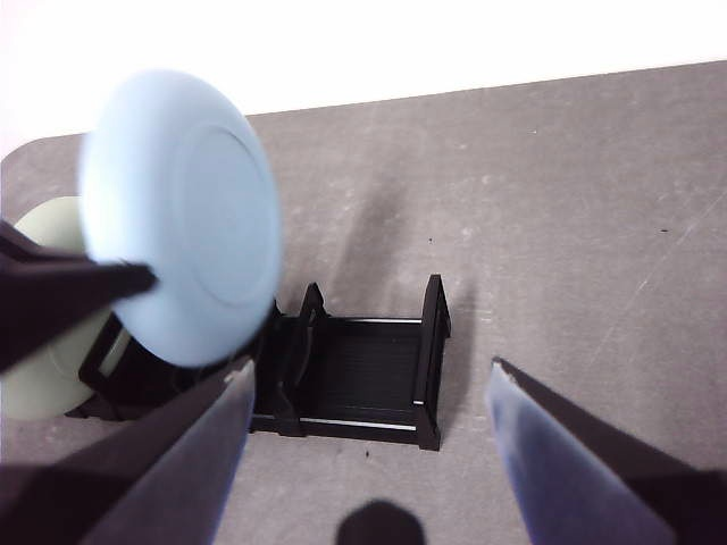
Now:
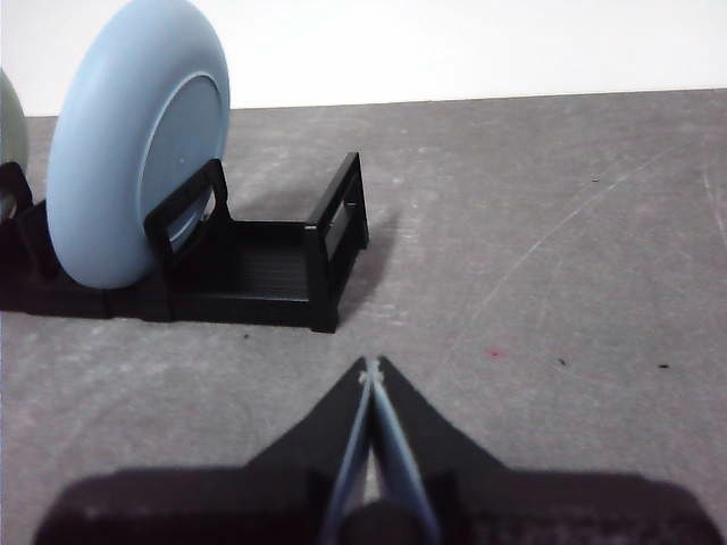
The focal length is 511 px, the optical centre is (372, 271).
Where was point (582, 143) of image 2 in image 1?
[651, 165]
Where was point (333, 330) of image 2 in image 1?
[438, 449]
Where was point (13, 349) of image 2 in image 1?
hidden
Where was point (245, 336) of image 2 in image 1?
[367, 454]
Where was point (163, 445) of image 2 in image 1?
out of view
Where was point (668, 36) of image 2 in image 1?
out of view
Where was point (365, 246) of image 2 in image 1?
[448, 335]
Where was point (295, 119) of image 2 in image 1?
[350, 129]
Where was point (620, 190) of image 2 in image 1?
[691, 246]
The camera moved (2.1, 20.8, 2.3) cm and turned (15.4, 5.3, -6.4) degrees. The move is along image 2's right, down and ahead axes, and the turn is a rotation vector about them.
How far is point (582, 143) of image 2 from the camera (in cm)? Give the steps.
Match in image 1: (651, 165)
Lens distortion: small
With the camera's turn undone = (651, 165) rotated by (-15.4, -5.3, 6.4) degrees = (592, 333)
Shift in y = 333 - 143 = 190 px
Pixels from centre = 333 - 271 = 62 px
Depth = (focal length * move down - pixels from centre * move ahead) / shift = (511 * 20.8 - 62 * 2.3) / 190 = (10628.8 - 142.6) / 190 = 10486.2 / 190 = 55.2 cm
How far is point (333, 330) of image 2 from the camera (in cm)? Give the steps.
Match in image 1: (438, 449)
Lens distortion: small
With the camera's turn undone = (438, 449) rotated by (-15.4, -5.3, 6.4) degrees = (365, 626)
Shift in y = 626 - 330 = 296 px
Pixels from centre = 626 - 271 = 355 px
Depth = (focal length * move down - pixels from centre * move ahead) / shift = (511 * 20.8 - 355 * 2.3) / 296 = (10628.8 - 816.5) / 296 = 9812.3 / 296 = 33.1 cm
